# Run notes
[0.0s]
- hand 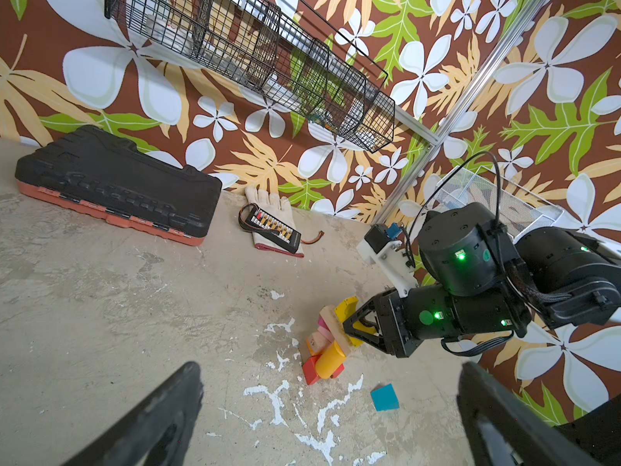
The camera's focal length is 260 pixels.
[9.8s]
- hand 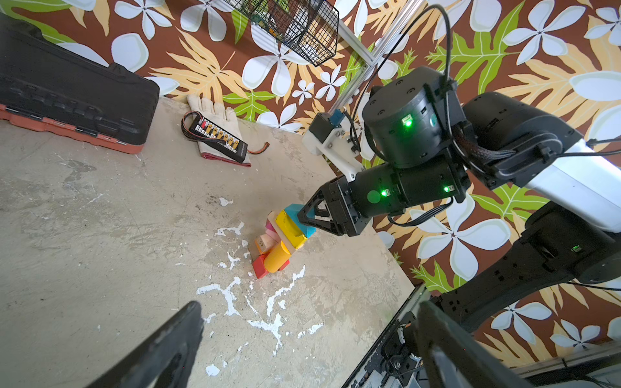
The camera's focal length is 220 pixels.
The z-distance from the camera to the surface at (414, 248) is 31.0 inches.
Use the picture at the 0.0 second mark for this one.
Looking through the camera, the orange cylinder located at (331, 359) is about 15.4 inches away.
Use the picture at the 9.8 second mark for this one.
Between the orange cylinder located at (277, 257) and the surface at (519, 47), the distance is 33.0 inches.
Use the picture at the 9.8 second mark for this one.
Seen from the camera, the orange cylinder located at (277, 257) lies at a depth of 14.4 inches.
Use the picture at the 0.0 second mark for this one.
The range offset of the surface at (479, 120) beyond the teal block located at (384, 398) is 14.9 inches.
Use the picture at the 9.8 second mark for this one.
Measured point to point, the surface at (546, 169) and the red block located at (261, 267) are 15.0 inches apart.
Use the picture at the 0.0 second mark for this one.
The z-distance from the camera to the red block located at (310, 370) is 16.6 inches.
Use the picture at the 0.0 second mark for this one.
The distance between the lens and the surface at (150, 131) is 23.6 inches.
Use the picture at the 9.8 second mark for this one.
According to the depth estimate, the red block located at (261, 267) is 15.3 inches from the camera.
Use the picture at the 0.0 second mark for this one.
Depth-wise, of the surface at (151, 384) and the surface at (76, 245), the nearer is the surface at (151, 384).
